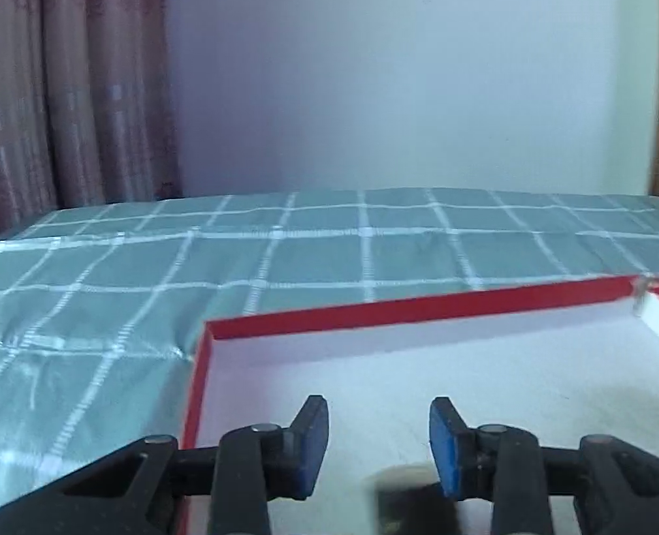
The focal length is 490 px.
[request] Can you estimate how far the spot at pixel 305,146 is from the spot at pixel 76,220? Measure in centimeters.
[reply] 70.8 cm
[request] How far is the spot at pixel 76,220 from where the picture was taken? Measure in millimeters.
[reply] 610 mm
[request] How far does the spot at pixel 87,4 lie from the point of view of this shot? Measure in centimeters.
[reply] 94.8 cm
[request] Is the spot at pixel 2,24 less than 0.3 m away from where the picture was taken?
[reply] No
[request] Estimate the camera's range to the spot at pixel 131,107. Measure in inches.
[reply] 45.9 in
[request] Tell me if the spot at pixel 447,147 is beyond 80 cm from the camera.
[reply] Yes
